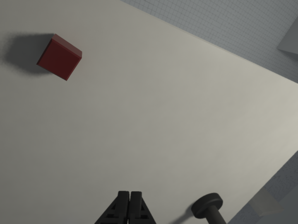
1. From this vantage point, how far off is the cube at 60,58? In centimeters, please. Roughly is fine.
16 cm.
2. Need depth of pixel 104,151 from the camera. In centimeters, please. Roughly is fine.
27 cm.
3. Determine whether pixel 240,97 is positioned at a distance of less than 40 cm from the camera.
Yes.
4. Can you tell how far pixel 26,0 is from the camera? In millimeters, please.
149 mm.
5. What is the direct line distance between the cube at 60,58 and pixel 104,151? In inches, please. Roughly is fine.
6 in.
